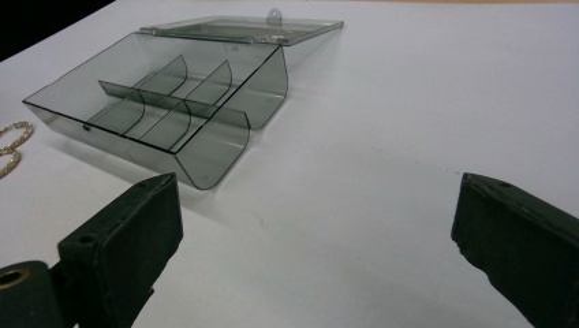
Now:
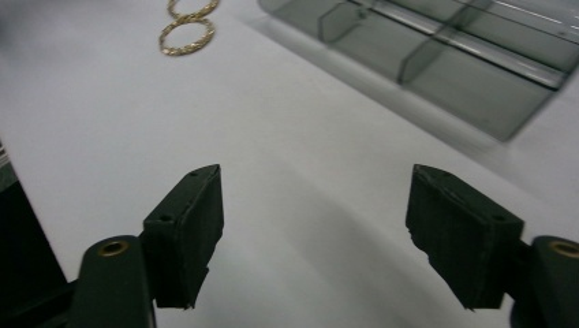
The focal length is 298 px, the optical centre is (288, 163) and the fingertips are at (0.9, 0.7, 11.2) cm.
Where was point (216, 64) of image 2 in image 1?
[14, 186]
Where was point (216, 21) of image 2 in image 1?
[25, 149]
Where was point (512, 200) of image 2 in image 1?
[208, 232]
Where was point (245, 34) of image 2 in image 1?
[47, 154]
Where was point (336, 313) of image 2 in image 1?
out of view
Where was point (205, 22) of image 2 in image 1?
[14, 152]
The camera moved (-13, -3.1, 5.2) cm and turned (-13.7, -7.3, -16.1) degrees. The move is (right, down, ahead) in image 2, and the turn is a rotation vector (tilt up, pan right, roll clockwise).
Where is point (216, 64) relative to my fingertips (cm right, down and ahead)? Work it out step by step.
Same point in image 1: (14, 186)
Lens distortion: small
With the camera's turn undone = (14, 186) rotated by (13.7, 7.3, 16.1) degrees = (82, 49)
Disparity in x = 82 - 216 = -134 px
Pixels from centre = 82 - 288 = -206 px
Depth = (focal length × move right - pixels from centre × move ahead) / disparity = (298 × (-13) - (-206) × 5.2) / (-134) = (-3874 - (-1071.2)) / (-134) = -2802.8 / (-134) = 20.9 cm
Right of the camera = (x - centre x) × depth / focal length = (216 - 288) × 20.9 / 298 = -5.0 cm
Down from the camera = (y - centre y) × depth / focal length = (64 - 163) × 20.9 / 298 = -6.9 cm
From the fingertips = (right, down, depth) - fingertips = (-5.0, -6.9, 20.9) - (0.9, 0.7, 11.2) = (-5.9, -7.6, 9.7) cm
Between the fingers? no
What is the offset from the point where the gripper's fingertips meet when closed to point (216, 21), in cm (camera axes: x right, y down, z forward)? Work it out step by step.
Same point in image 1: (25, 149)
Lens distortion: small
With the camera's turn undone = (25, 149) rotated by (13.7, 7.3, 16.1) degrees = (94, 15)
Disparity in x = 94 - 216 = -122 px
Pixels from centre = 94 - 288 = -194 px
Depth = (focal length × move right - pixels from centre × move ahead) / disparity = (298 × (-13) - (-194) × 5.2) / (-122) = (-3874 - (-1008.8)) / (-122) = -2865.2 / (-122) = 23.5 cm
Right of the camera ≈ -5.7 cm
Down from the camera ≈ -11.3 cm
From the fingertips = (right, down, depth) - fingertips = (-5.7, -11.3, 23.5) - (0.9, 0.7, 11.2) = (-6.6, -12.0, 12.3) cm
Between the fingers? no
